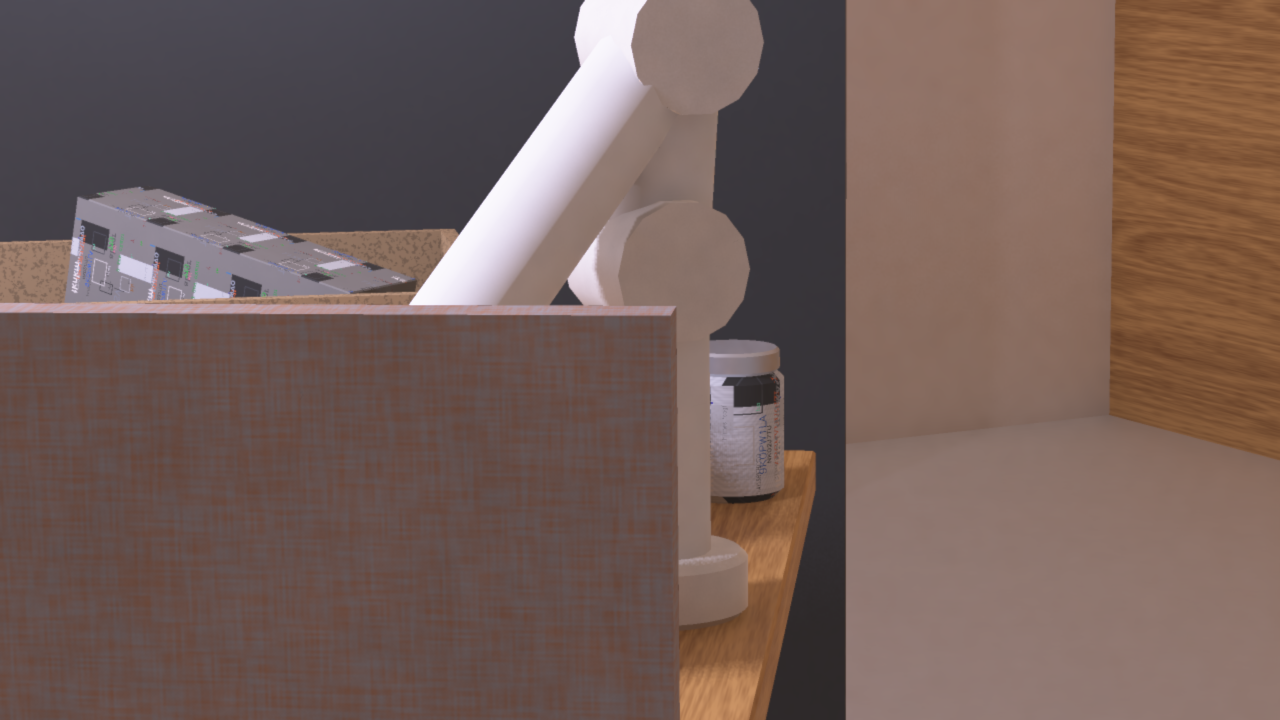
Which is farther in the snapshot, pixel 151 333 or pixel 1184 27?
pixel 1184 27

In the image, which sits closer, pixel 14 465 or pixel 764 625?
pixel 14 465

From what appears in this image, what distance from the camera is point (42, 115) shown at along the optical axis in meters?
2.506

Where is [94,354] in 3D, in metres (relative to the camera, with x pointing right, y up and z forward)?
(-0.169, 0.002, 0.962)

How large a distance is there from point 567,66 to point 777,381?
0.540 metres

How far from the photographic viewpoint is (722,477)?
1.993 metres

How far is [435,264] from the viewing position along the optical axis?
80.70 inches

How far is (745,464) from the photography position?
1992 millimetres

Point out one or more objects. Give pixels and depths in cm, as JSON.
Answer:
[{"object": "jar", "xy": [746, 421], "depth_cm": 198.7}]

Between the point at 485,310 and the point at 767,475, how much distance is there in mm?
1055

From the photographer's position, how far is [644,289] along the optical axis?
1.646m

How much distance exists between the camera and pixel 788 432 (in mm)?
2487

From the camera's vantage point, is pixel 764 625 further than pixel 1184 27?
No

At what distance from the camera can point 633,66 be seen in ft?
5.340

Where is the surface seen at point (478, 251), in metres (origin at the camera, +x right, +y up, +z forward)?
(-0.082, 0.055, 1.577)

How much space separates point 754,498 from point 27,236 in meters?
0.799

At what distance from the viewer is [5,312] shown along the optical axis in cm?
96.3

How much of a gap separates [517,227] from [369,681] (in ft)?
2.083
